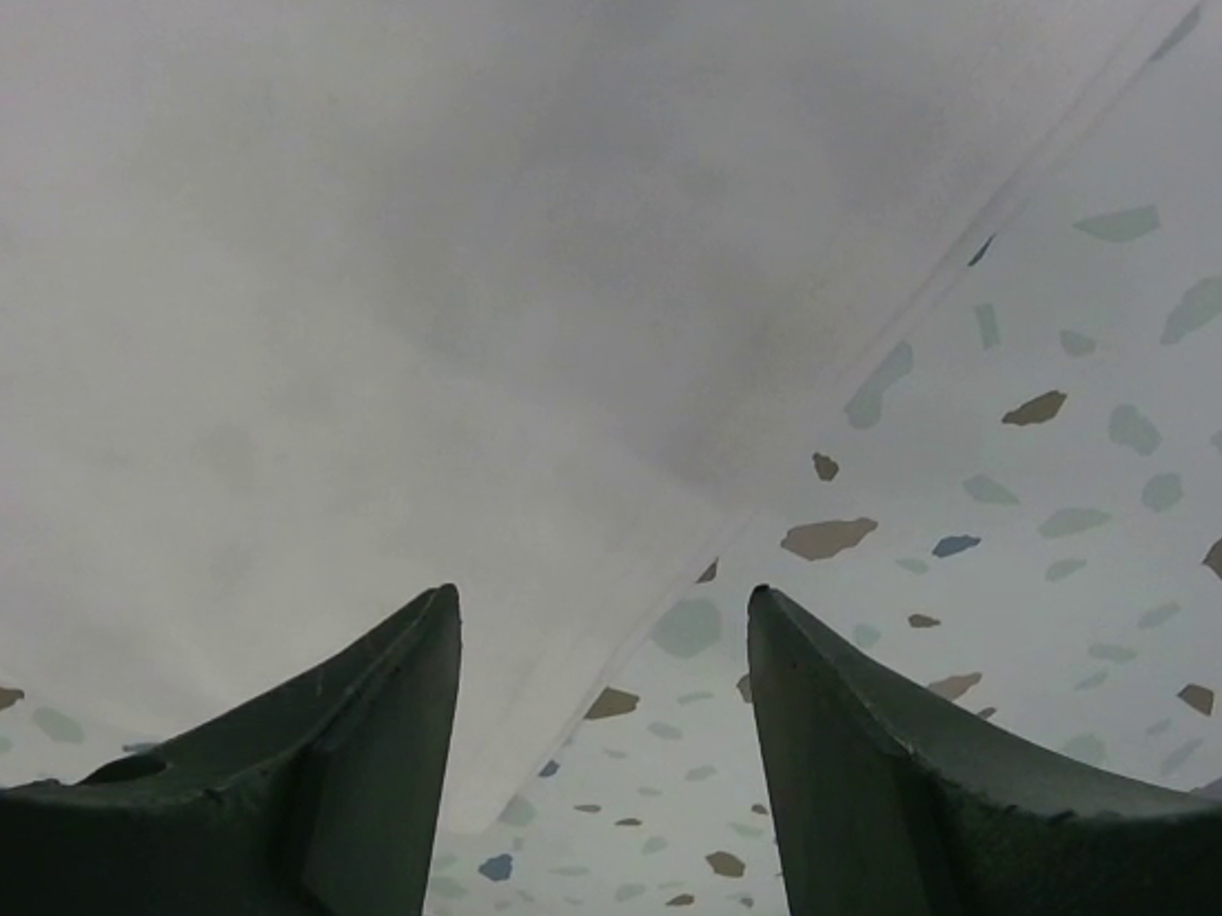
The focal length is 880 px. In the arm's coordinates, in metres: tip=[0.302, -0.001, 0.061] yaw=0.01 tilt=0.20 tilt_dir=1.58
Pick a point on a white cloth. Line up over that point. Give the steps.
White cloth: pixel (333, 285)
Spot straight below the gripper: (604, 425)
Offset right in the picture ≈ -0.053 m
Offset up in the picture ≈ 0.033 m
Picture right, in the arm's axes = (cos(yaw), sin(yaw)) = (cos(0.01), sin(0.01)) = (1.000, 0.010)
Picture up, in the arm's axes = (-sin(yaw), cos(yaw)) = (-0.010, 1.000)
Move = offset right × picture right + offset up × picture up = -0.053 × (1.000, 0.010) + 0.033 × (-0.010, 1.000) = (-0.053, 0.032) m
Target = tip + move = (0.302, -0.001) + (-0.053, 0.032) = (0.249, 0.031) m
Distance to move = √((-0.053)² + 0.032²) = 0.062 m
Lined up before the move (within 0.02 m)? 0.062 ≥ 0.02, so no
